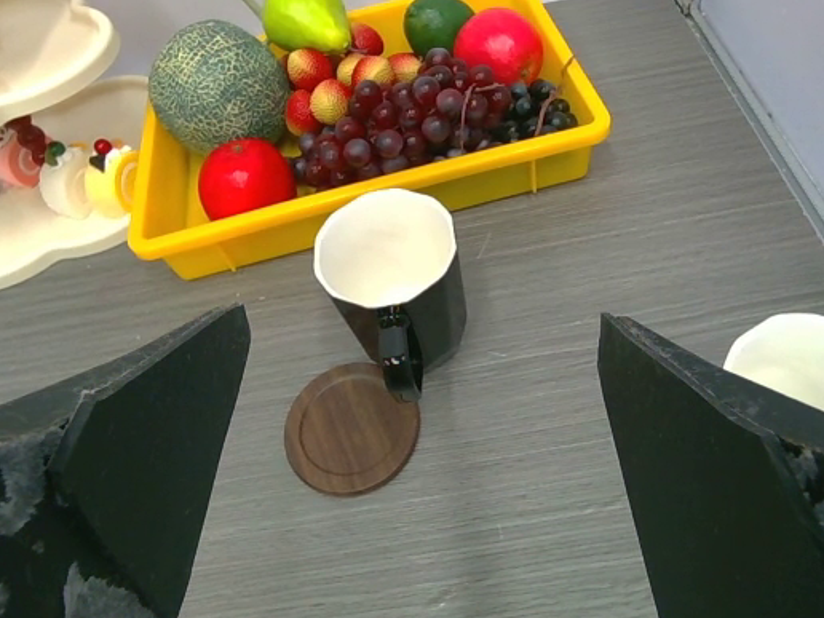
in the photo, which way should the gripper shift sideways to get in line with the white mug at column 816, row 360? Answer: right
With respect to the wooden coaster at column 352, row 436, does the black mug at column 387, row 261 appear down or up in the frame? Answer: up
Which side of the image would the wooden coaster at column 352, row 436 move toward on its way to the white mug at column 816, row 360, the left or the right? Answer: right
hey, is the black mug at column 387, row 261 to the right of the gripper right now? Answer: no
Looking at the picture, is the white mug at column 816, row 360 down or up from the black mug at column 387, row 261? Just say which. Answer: down
